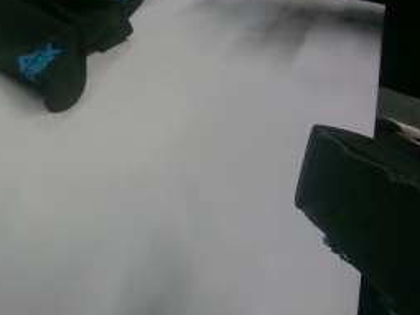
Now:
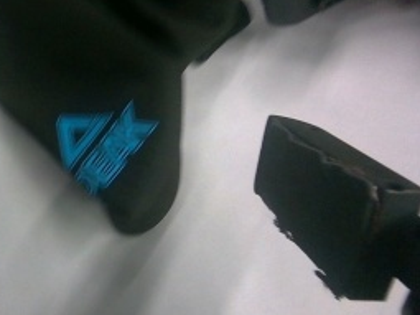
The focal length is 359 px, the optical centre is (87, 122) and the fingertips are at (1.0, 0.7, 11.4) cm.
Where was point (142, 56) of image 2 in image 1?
[55, 24]
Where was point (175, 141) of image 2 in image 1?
[74, 62]
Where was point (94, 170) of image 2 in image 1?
[33, 68]
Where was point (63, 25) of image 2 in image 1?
[20, 18]
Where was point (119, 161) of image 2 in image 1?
[45, 63]
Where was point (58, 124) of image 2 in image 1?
[18, 59]
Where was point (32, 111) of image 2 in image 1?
[6, 59]
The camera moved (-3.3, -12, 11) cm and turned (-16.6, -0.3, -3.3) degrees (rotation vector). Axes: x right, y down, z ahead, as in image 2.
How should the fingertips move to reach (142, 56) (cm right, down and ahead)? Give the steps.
In image 1: (55, 24)
Lens distortion: small
With the camera's turn undone = (55, 24) rotated by (16.6, 0.3, 3.3) degrees = (62, -103)
Disparity in y = -103 − 56 = -159 px
Pixels from centre = -103 − 122 = -225 px
Depth = (focal length × move down − pixels from centre × move ahead) / disparity = (359 × (-12) − (-225) × 11) / (-159) = (-4308 − (-2475)) / (-159) = -1833 / (-159) = 11.5 cm
Right of the camera = (x − centre x) × depth / focal length = (142 − 87) × 11.5 / 359 = 1.8 cm
Down from the camera = (y − centre y) × depth / focal length = (56 − 122) × 11.5 / 359 = -2.1 cm
From the fingertips = (right, down, depth) − fingertips = (1.8, -2.1, 11.5) − (1.0, 0.7, 11.4) = (0.8, -2.8, 0.1) cm
Between the fingers? no
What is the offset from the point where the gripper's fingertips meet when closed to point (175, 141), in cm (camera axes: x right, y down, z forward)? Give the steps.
In image 1: (74, 62)
Lens distortion: small
With the camera's turn undone = (74, 62) rotated by (16.6, 0.3, 3.3) degrees = (82, -54)
Disparity in y = -54 − 141 = -195 px
Pixels from centre = -54 − 122 = -176 px
Depth = (focal length × move down − pixels from centre × move ahead) / disparity = (359 × (-12) − (-176) × 11) / (-195) = (-4308 − (-1936)) / (-195) = -2372 / (-195) = 12.2 cm
Right of the camera = (x − centre x) × depth / focal length = (175 − 87) × 12.2 / 359 = 3.0 cm
Down from the camera = (y − centre y) × depth / focal length = (141 − 122) × 12.2 / 359 = 0.6 cm
From the fingertips = (right, down, depth) − fingertips = (3.0, 0.6, 12.2) − (1.0, 0.7, 11.4) = (2.0, -0.1, 0.8) cm
Between the fingers? maybe
